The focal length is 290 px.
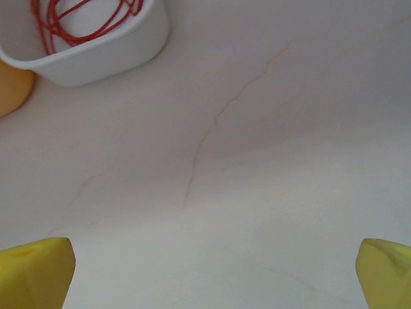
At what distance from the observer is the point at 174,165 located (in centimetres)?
26.3

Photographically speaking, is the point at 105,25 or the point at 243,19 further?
the point at 105,25

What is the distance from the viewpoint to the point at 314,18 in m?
0.27

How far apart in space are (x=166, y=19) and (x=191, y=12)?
3.7 cm

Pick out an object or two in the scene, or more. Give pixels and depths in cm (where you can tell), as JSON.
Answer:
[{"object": "white tub", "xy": [89, 60], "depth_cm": 25.9}, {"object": "red cable", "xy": [87, 37]}]

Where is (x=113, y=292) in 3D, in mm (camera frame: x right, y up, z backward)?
(-78, -117, -245)

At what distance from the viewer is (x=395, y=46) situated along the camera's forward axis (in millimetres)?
247

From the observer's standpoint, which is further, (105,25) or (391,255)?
(105,25)

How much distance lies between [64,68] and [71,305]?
0.21 m

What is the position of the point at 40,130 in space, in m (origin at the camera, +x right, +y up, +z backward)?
(-0.175, 0.025, -0.305)

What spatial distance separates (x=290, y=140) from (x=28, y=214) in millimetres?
260

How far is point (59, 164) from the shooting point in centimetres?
28.9

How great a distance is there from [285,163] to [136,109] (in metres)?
0.15

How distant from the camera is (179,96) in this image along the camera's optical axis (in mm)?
280

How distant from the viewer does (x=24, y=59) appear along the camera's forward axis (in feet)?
0.90

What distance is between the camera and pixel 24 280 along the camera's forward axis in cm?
7.4

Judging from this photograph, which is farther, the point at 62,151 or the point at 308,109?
the point at 62,151

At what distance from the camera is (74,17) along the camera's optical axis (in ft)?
1.09
